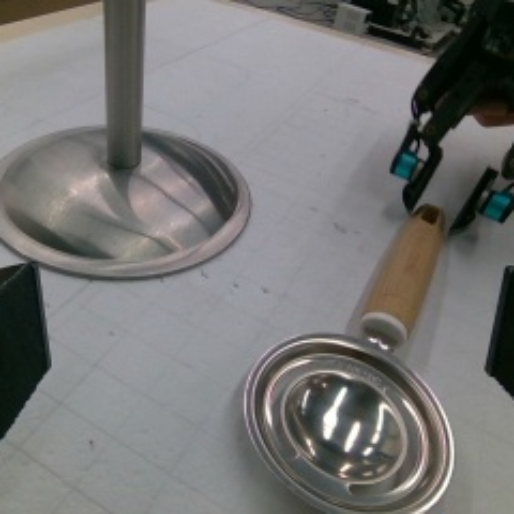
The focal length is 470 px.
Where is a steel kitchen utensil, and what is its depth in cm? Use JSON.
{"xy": [348, 427], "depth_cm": 17.2}
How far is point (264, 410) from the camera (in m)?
0.17
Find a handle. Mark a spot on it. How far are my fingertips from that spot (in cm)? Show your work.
Where the fingertips would meet: pixel (260, 287), depth ≈ 11.4 cm
Handle: pixel (395, 300), depth ≈ 21.2 cm
Ahead = object depth - fingertip depth = 21.2 - 11.4 = 9.8 cm
Right of the fingertips ≈ 7.0 cm
Down from the fingertips ≈ 1.2 cm
Straight-line distance = √(ahead² + right² + down²) = √(9.8² + 7.0² + 1.2²) = 12.1 cm
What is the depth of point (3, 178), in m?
0.26
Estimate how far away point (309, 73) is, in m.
0.46
